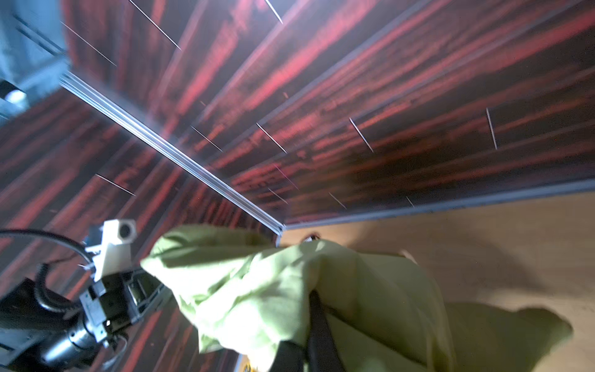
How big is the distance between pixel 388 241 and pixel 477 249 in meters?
0.221

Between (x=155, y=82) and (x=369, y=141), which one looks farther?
(x=155, y=82)

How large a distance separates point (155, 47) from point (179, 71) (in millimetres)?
60

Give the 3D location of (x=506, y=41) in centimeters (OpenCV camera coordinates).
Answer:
(30.6, -20.1, 31.3)

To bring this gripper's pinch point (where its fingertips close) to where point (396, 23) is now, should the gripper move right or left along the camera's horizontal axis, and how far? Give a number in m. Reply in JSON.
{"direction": "right", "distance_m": 0.147}

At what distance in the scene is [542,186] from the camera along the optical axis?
0.488 meters

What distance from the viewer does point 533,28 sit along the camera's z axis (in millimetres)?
295

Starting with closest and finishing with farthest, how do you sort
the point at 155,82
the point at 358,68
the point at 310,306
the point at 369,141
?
the point at 310,306
the point at 358,68
the point at 369,141
the point at 155,82

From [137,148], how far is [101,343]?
0.704 meters

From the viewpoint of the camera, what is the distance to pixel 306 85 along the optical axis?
0.445m

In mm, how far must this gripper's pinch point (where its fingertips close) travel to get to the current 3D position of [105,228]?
355

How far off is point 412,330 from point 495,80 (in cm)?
45.6

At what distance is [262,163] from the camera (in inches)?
28.39

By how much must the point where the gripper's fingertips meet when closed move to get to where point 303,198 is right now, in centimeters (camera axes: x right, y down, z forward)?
(0.3, 0.5, 74.1)

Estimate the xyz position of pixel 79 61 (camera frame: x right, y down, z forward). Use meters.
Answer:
(-0.637, -0.327, 0.590)

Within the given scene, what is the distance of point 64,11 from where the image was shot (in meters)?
0.470

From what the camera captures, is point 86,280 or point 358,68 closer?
point 358,68

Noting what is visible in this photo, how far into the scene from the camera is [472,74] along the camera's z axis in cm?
35.5

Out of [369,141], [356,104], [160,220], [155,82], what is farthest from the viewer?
[160,220]

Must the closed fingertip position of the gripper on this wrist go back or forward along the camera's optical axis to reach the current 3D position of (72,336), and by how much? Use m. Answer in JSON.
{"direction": "forward", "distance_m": 0.170}

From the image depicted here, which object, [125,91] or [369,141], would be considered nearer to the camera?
[369,141]

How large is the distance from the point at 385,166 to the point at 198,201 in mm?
750

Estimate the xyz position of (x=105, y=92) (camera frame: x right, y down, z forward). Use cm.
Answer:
(-63.2, -27.4, 66.4)

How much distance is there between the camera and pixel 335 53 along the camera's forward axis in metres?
0.382

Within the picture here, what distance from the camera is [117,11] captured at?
16.97 inches

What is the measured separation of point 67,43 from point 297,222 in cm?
93.6

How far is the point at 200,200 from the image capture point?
889 mm
